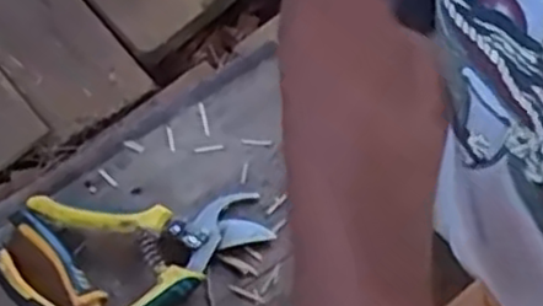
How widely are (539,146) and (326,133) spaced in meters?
0.093

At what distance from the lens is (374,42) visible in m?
0.376

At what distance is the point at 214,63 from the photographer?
1.773m

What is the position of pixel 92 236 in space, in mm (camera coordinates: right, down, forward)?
(-140, 65, 671)

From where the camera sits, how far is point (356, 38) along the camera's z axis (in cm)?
37.7

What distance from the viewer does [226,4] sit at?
186.9 cm

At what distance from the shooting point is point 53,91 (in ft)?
5.524

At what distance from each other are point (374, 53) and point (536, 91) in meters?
0.086

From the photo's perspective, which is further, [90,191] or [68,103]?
[68,103]

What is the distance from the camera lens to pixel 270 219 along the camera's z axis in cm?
68.4

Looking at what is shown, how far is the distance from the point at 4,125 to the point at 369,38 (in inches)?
51.56

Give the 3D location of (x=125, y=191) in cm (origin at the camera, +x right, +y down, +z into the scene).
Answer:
(-11.7, 3.1, 69.1)

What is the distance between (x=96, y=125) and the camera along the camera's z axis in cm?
162.5

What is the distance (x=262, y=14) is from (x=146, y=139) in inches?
47.82

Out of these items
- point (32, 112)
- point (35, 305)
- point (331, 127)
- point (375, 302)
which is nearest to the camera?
point (375, 302)

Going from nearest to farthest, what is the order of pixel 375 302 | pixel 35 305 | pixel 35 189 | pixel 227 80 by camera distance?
pixel 375 302 < pixel 35 305 < pixel 35 189 < pixel 227 80

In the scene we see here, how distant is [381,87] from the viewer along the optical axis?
1.232 ft

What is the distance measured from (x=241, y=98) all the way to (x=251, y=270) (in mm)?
163

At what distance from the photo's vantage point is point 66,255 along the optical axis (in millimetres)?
641

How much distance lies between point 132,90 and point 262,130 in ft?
3.217

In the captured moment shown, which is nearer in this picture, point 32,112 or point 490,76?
point 490,76

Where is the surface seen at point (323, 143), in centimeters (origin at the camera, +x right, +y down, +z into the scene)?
(2.3, -0.4, 37.4)
